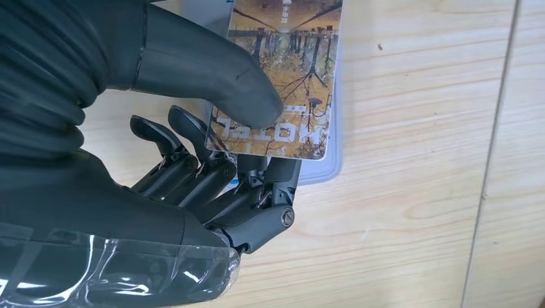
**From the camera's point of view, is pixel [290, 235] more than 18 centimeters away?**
yes

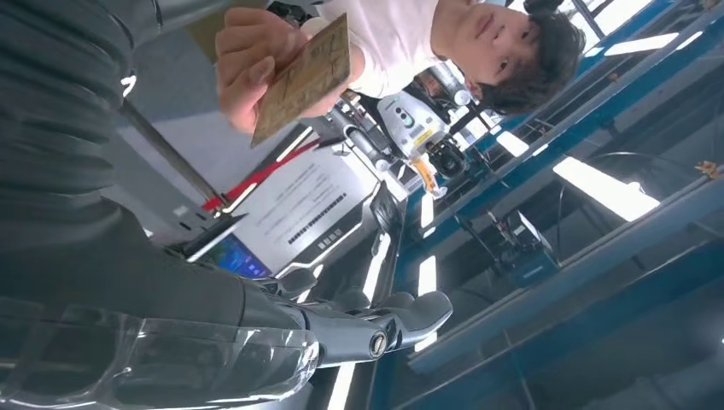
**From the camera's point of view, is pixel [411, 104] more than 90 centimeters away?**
yes

